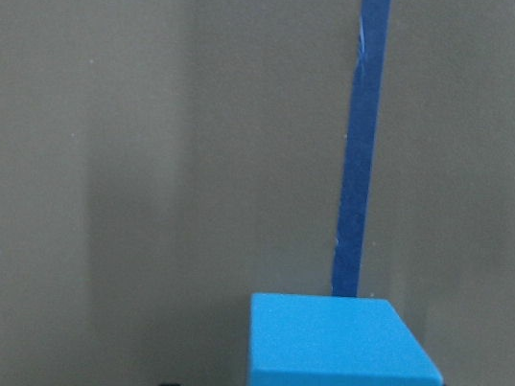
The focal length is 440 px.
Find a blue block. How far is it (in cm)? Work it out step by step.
Location: (309, 340)
Edges: (250, 340), (415, 340)
Apparent size = 415 − 250 = 165 px
Real size ≈ 4.9 cm
Depth = focal length × real size ÷ apparent size = 440 × 4.9 ÷ 165 = 13.1 cm
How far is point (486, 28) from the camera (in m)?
0.157
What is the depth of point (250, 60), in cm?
15.6
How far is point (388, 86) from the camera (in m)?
0.158
